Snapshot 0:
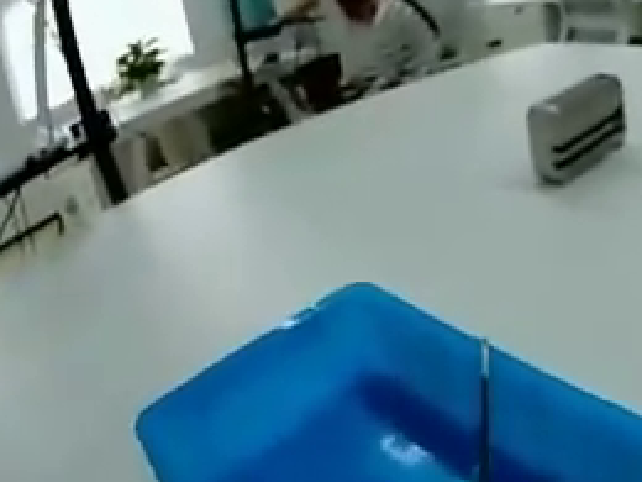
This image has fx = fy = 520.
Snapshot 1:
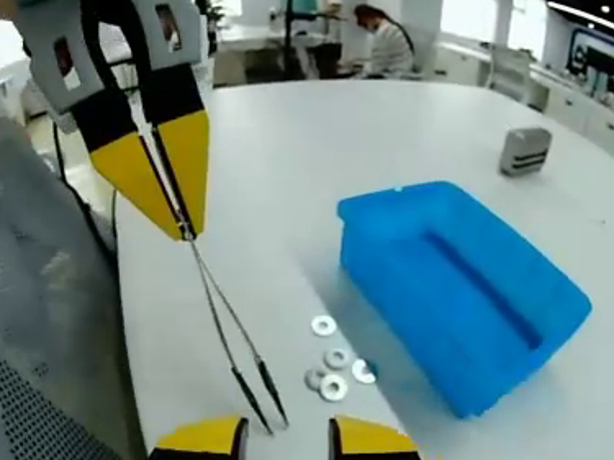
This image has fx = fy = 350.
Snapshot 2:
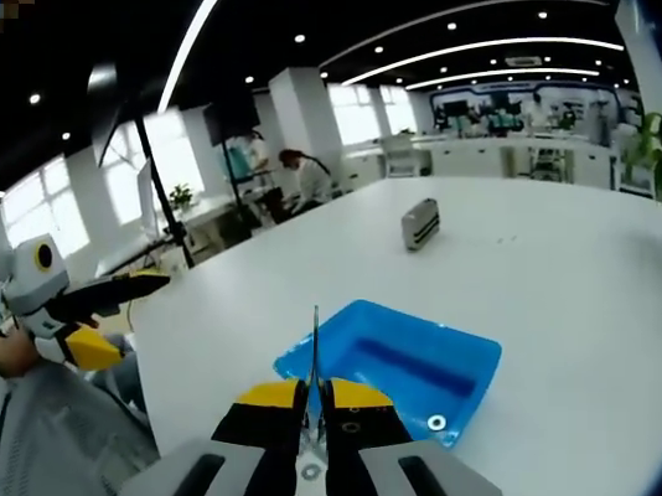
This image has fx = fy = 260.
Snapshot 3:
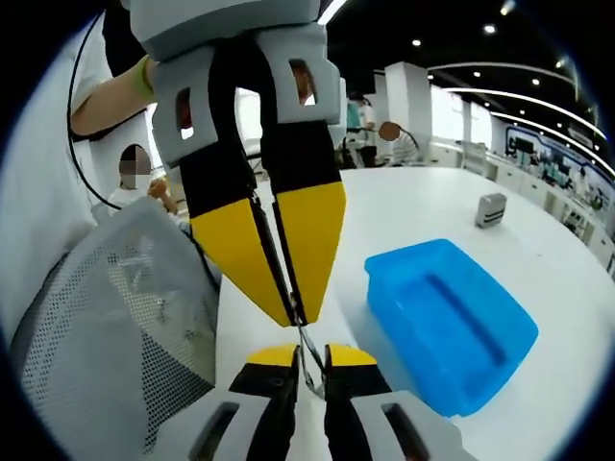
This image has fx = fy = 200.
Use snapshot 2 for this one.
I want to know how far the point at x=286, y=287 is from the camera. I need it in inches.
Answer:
18.1
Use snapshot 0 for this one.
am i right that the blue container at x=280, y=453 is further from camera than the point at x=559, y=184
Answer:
no
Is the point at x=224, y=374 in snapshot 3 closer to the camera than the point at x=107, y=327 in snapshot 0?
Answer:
yes
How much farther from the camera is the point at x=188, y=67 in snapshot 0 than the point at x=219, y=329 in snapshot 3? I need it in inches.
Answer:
160.2
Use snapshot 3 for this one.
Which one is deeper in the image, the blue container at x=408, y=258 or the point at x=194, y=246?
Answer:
point at x=194, y=246
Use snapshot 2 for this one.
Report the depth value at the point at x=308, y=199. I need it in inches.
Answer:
89.2
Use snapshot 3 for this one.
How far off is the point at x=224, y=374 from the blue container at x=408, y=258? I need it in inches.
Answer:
8.6
